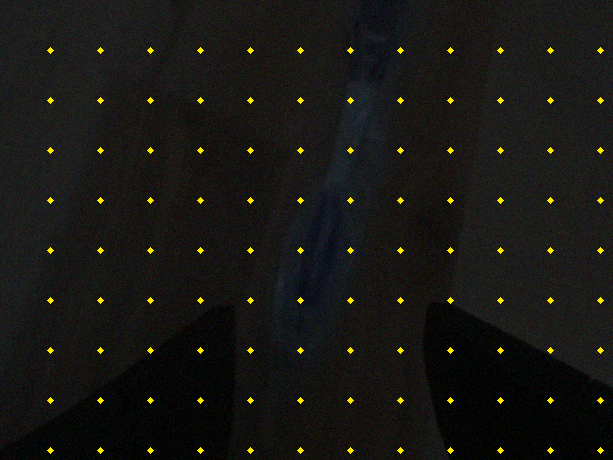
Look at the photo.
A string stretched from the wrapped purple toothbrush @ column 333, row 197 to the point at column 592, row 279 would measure 7.1cm.
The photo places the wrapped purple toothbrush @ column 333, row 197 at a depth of 13.4cm.
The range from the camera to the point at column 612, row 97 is 18.2cm.
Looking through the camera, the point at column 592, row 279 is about 15.4cm away.
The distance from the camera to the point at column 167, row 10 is 13.5cm.
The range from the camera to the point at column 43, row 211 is 11.0cm.
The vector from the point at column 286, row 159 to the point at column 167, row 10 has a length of 4.3cm.
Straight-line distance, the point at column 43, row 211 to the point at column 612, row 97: 15.9cm.
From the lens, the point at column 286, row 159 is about 13.3cm away.
